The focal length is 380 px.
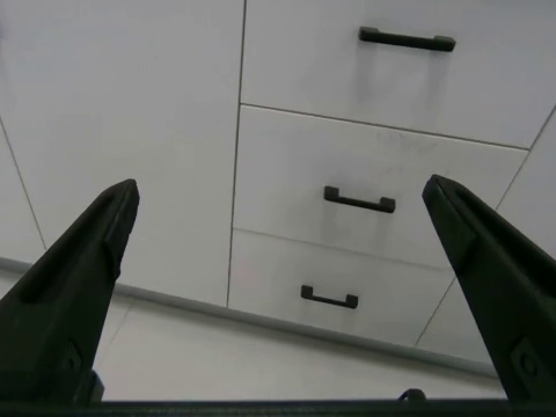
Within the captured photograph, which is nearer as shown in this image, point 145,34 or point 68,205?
point 145,34

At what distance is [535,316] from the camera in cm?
8.4

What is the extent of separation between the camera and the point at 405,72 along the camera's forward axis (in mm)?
465

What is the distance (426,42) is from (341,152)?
0.168 m

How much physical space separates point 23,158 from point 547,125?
30.50 inches

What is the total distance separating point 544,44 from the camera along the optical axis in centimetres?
43.0

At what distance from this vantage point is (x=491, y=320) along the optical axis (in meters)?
0.100

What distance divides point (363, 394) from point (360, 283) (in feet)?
0.860

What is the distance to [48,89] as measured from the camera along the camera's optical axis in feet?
1.788

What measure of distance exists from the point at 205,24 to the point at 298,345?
2.158 ft

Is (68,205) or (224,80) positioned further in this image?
(68,205)

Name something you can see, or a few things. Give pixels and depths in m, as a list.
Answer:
- white drawers [380,184]: 0.554 m

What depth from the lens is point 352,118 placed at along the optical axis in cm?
50.6

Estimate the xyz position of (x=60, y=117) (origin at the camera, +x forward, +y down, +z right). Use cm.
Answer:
(56.9, -14.0, -33.6)

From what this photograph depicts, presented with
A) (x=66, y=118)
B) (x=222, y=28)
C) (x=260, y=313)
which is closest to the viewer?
(x=222, y=28)

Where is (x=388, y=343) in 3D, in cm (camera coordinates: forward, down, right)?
(82.3, 29.0, 23.5)

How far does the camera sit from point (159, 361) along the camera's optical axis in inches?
30.09

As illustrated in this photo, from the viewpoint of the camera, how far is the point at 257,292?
0.723 meters
